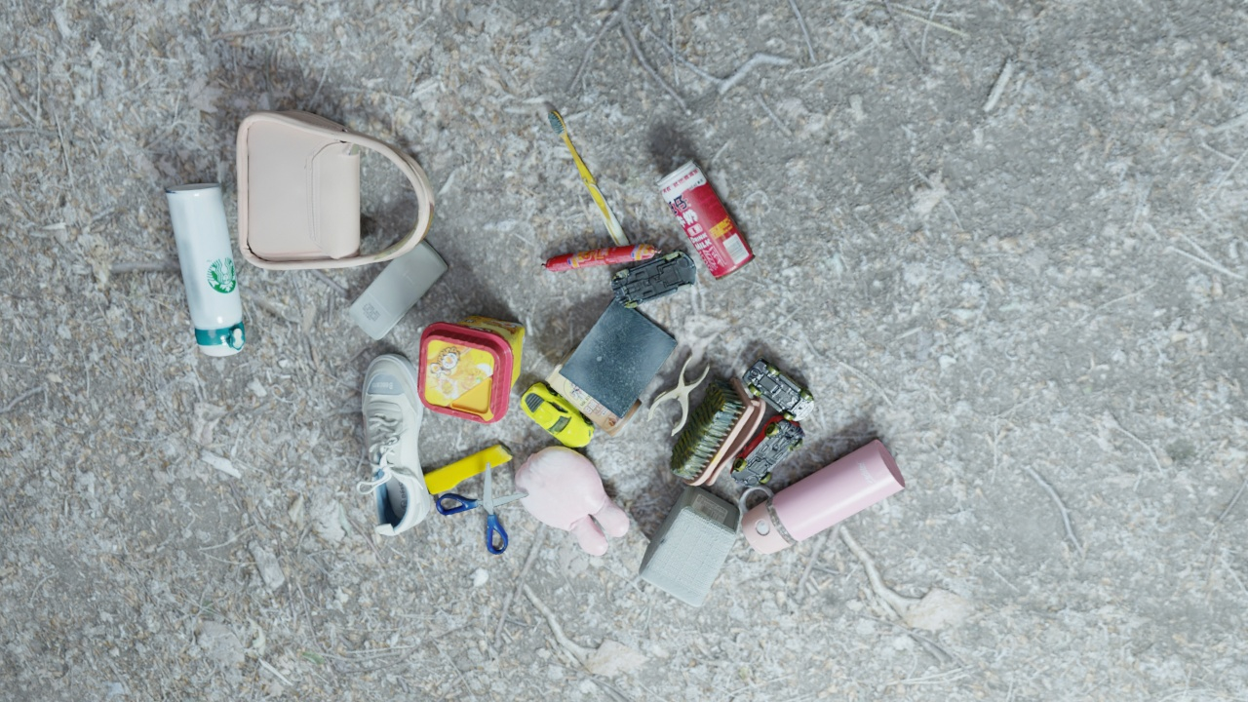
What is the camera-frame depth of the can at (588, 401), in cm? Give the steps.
Opposite edges: (555, 366), (631, 420)
Actual size across the line of sight ~ 11.5 cm
Size in the image = sqrt((631 - 555)**2 + (420 - 366)**2) = 93 px
Focal length ~ 890 px
Distance = focal length * actual size / size in the image = 890 * 11.5 / 93 = 110.1 cm
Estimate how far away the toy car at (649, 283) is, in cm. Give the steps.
Opposite edges: (614, 292), (694, 263)
Actual size across the line of sight ~ 10.2 cm
Size in the image = sqrt((694 - 614)**2 + (292 - 263)**2) = 85 px
Distance = focal length * actual size / size in the image = 890 * 10.2 / 85 = 106.8 cm
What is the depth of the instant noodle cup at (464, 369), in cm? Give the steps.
Opposite edges: (418, 369), (520, 369)
Actual size across the line of sight ~ 12.6 cm
Size in the image = 520 - 418 = 102 px
Distance = focal length * actual size / size in the image = 890 * 12.6 / 102 = 109.9 cm
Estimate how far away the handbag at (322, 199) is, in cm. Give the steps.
Opposite edges: (236, 189), (432, 189)
Actual size across the line of sight ~ 23.8 cm
Size in the image = 432 - 236 = 196 px
Distance = focal length * actual size / size in the image = 890 * 23.8 / 196 = 108.1 cm
